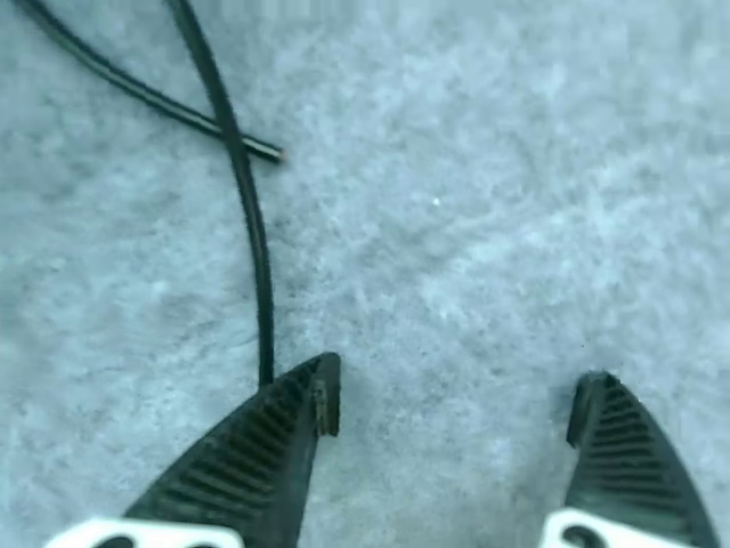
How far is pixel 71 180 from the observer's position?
4.73 inches

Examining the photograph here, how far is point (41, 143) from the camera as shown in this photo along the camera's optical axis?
0.389 ft

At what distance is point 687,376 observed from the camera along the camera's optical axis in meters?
0.129

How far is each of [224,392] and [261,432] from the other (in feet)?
0.115

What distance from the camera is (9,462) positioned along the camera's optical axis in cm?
13.7

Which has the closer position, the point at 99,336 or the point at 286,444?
the point at 286,444

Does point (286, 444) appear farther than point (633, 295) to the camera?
No

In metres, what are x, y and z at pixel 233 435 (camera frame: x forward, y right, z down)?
(0.097, -0.027, 0.030)

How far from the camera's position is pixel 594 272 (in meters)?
0.124

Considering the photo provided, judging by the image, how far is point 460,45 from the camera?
114 mm

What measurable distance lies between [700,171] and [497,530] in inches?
4.05

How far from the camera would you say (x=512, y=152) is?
4.67 inches

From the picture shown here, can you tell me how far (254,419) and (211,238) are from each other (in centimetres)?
4.5

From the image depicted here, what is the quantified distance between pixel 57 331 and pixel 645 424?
0.442 ft

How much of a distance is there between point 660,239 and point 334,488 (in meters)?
0.103

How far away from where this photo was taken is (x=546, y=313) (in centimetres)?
12.7

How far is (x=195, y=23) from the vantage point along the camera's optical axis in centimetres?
10.9

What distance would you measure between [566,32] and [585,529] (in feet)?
0.321

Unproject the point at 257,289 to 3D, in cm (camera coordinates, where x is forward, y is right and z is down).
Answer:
(12.0, -2.9, 0.3)

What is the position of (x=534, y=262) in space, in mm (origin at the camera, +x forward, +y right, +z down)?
(124, 37, -3)

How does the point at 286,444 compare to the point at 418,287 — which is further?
the point at 418,287
